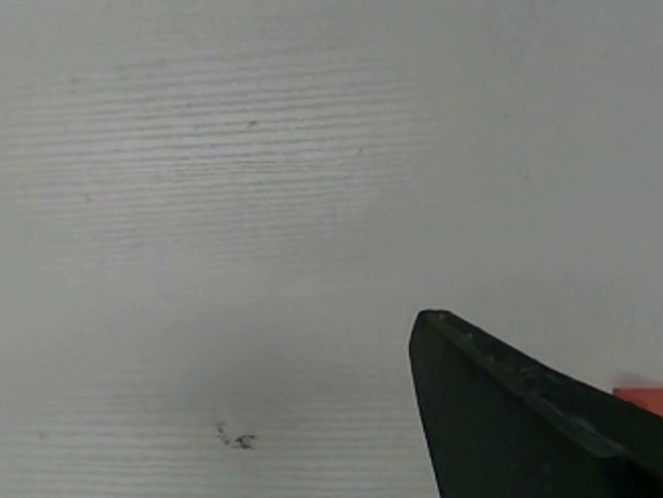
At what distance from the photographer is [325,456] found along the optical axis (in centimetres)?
32.4

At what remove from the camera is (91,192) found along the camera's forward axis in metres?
0.31

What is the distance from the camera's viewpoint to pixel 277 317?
32.1 centimetres

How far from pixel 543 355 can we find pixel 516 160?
7.9cm

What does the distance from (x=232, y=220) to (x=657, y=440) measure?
24.3 cm

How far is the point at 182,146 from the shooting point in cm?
31.7

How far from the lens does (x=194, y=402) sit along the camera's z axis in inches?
12.55

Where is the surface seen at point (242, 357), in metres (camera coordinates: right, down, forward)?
(-0.037, 0.044, 0.320)

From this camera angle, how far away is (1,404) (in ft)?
1.02

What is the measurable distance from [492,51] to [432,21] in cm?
2.7

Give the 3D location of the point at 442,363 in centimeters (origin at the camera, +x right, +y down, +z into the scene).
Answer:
(1.8, 1.9, 13.8)

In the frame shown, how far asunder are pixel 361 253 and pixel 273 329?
0.05m

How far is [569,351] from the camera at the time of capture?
33.2 centimetres

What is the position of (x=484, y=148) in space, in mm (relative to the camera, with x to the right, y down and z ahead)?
(60, -41, 328)

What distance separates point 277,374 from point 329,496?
5.4 cm

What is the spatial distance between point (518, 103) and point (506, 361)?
0.750 ft

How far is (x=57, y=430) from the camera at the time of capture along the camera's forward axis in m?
0.31

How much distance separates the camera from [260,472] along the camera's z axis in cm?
32.2
